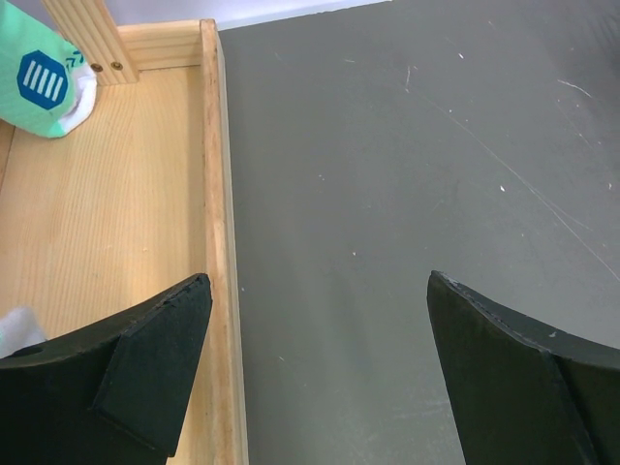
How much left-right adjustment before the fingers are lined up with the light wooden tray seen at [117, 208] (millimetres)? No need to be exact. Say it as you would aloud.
left one hundred ninety-two millimetres
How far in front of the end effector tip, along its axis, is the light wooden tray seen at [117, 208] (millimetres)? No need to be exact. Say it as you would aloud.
one hundred sixty-seven millimetres
